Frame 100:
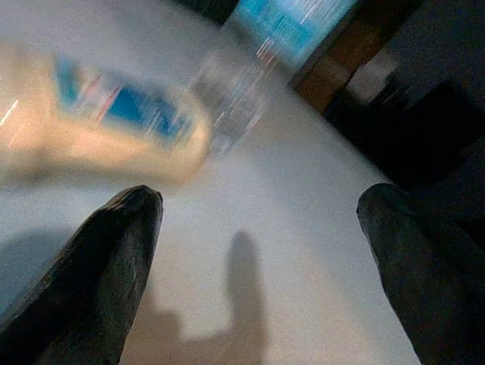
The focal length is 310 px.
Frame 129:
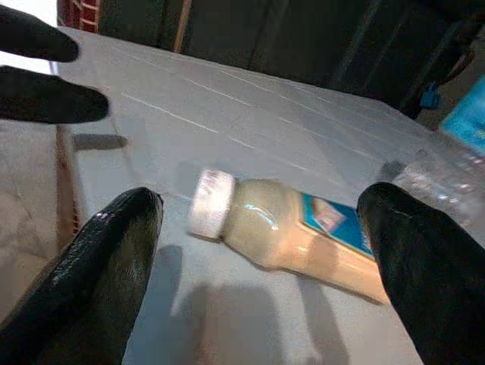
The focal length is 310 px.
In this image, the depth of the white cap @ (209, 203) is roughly 162 mm.
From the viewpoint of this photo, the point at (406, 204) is 82 mm away.
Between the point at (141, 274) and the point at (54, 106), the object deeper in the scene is the point at (54, 106).
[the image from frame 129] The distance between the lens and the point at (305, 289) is 182 mm.
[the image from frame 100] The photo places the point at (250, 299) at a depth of 158 mm.
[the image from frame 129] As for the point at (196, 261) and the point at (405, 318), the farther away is the point at (196, 261).
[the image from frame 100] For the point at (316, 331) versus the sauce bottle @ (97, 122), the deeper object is the point at (316, 331).
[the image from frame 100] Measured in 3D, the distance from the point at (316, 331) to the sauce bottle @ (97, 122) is 156 mm.
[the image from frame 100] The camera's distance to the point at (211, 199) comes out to 200 mm.
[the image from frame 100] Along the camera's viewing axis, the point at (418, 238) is 71 mm out.
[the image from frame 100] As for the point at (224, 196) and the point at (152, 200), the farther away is the point at (224, 196).
